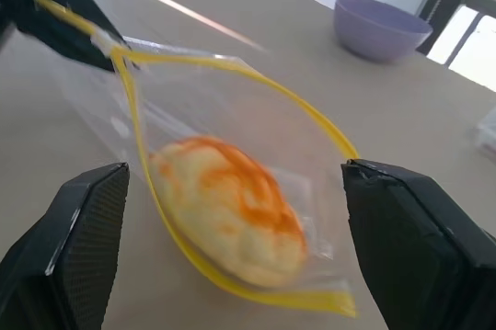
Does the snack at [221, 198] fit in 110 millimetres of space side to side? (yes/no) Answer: Yes.
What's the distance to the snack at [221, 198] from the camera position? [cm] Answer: 17.7
